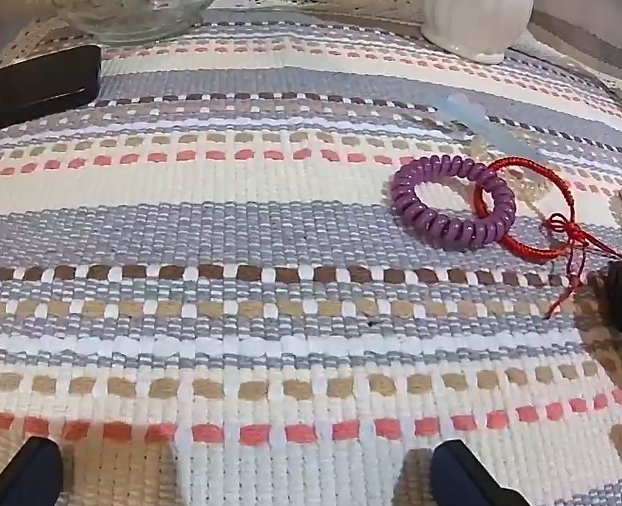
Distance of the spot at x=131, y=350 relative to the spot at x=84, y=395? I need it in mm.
20
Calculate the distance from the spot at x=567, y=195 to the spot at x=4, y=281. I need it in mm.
241
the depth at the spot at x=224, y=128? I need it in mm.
203
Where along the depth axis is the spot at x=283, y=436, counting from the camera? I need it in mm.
112
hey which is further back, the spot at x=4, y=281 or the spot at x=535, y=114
spot at x=535, y=114
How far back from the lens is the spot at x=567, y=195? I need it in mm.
181
